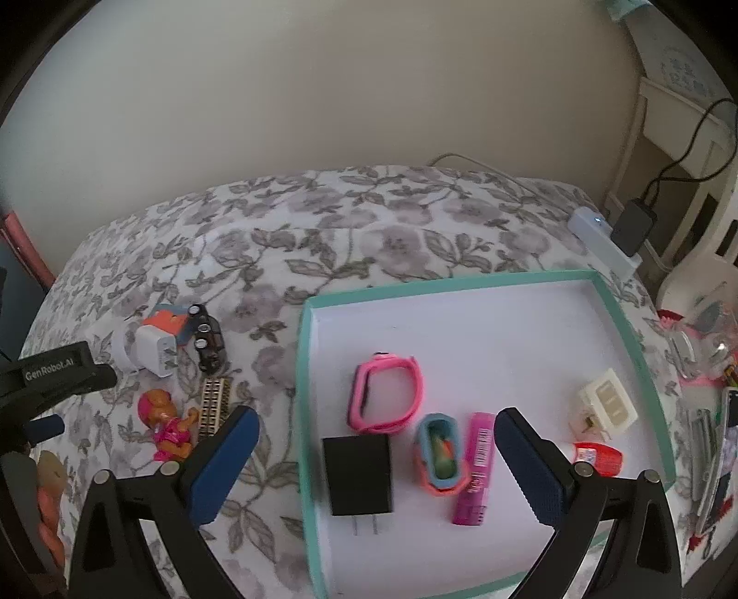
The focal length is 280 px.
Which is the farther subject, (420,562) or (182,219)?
(182,219)

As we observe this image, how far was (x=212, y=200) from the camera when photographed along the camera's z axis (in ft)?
1.35

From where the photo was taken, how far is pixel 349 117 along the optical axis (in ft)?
1.22

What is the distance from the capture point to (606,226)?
271mm

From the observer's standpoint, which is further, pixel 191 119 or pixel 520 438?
pixel 191 119

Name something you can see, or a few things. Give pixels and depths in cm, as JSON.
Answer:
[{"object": "pink watch", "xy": [385, 392], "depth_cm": 20.7}, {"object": "doll", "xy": [161, 414], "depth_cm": 17.9}, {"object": "pink tube", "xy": [475, 467], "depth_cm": 16.1}, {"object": "tray", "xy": [306, 368], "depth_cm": 20.3}, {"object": "black charger", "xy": [359, 474], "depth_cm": 15.1}, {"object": "small case", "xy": [440, 453], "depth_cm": 12.0}]

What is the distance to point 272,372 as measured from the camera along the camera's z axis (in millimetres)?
227

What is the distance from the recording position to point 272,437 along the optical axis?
0.643 ft

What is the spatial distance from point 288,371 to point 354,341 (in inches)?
2.40

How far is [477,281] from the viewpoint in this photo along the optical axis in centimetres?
23.0

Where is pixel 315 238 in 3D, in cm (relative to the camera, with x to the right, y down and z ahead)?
(-6.7, -9.9, 31.0)

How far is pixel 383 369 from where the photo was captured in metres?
0.21

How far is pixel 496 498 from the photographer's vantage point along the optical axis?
15.7cm

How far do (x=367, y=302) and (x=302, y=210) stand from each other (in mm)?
198

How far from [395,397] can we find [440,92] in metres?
0.44

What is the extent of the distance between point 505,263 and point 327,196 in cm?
25.1

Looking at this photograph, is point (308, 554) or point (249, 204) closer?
point (308, 554)

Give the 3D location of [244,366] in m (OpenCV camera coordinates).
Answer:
(-0.114, 0.037, 0.231)
